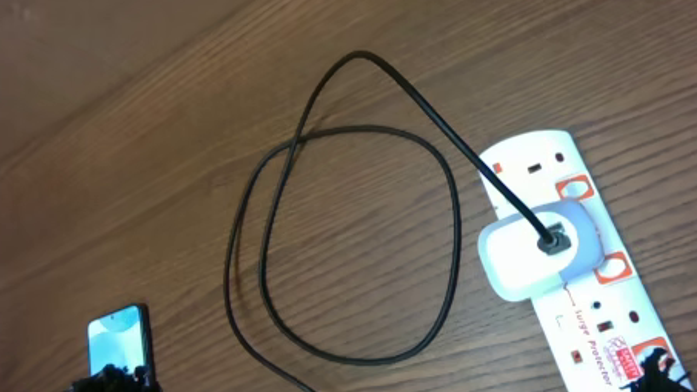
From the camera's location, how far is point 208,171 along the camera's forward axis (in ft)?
1.618

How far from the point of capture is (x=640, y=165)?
0.315m

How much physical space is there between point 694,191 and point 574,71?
4.55 inches

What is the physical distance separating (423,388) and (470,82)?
23.3 cm

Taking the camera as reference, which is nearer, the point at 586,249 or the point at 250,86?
the point at 586,249

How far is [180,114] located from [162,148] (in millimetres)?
40

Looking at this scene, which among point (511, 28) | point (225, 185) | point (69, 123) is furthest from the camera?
point (69, 123)

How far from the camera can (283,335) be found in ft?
1.357

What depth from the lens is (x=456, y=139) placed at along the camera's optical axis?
1.120 feet

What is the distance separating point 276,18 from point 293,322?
287 mm

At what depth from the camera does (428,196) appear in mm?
382

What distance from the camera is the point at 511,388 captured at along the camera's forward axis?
0.323m

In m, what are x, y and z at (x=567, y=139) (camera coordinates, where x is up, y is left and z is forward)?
(0.038, -0.145, 0.322)

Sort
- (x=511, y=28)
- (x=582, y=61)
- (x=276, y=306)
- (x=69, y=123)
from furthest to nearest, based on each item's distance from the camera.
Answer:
(x=69, y=123)
(x=276, y=306)
(x=511, y=28)
(x=582, y=61)

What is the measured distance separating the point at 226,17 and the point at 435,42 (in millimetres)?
235

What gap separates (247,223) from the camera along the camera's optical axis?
457 mm

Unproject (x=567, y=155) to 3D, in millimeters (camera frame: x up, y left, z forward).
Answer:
(26, -143, 317)

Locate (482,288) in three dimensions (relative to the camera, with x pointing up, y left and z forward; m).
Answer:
(-0.066, -0.095, 0.346)

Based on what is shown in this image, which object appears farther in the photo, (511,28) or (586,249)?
(511,28)

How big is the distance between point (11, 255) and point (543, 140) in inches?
23.73

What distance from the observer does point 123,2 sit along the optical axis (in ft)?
1.607

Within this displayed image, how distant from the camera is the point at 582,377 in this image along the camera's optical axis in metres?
0.283

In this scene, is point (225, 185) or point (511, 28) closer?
point (511, 28)
